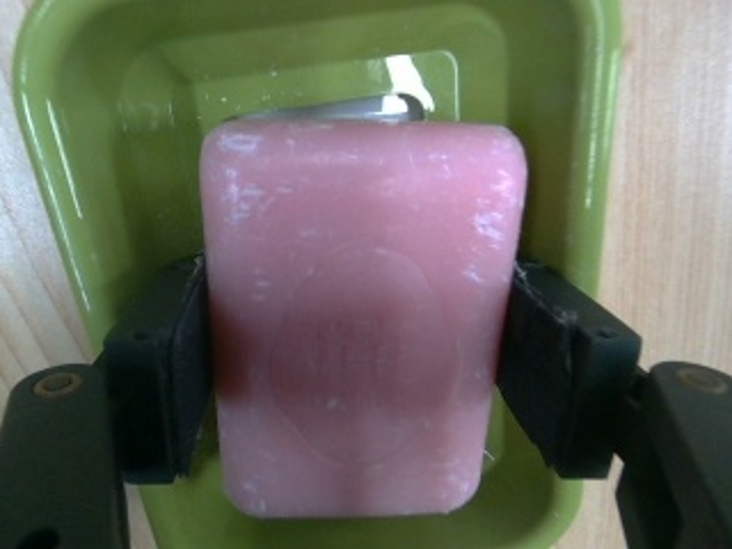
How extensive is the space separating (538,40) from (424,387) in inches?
2.38

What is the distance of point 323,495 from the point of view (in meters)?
0.09

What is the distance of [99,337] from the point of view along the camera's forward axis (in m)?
0.07

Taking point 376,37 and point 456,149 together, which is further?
point 376,37

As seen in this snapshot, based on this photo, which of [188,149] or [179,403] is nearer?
[179,403]

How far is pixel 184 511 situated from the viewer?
0.09 metres

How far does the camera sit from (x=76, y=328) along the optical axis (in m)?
0.12

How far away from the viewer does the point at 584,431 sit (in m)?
0.07

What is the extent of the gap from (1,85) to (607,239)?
14.5cm

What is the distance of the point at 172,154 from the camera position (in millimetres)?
98

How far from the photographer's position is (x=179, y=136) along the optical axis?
0.10 m

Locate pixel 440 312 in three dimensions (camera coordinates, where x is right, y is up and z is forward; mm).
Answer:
(11, -6, 80)

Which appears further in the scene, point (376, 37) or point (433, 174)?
point (376, 37)

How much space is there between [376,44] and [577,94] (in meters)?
0.04

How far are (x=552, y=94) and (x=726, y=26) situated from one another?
6.3 cm

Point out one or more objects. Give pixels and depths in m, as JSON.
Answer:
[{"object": "pink soap", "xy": [362, 309], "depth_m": 0.077}, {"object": "green dish", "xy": [67, 147], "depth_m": 0.072}]

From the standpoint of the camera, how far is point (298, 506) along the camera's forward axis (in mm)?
88

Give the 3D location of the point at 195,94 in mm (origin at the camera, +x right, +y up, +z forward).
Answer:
(-34, 36, 96)
